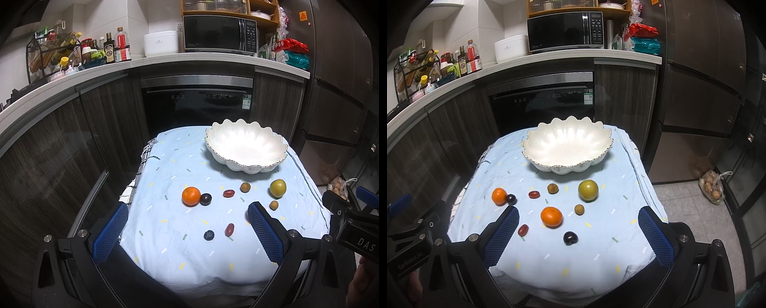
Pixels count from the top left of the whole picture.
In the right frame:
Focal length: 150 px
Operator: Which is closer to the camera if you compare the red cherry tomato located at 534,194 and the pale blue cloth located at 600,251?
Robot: The pale blue cloth
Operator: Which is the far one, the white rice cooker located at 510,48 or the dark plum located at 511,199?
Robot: The white rice cooker
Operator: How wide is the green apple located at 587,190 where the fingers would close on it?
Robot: 4.5 cm
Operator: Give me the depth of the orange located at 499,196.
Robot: 32.3 cm
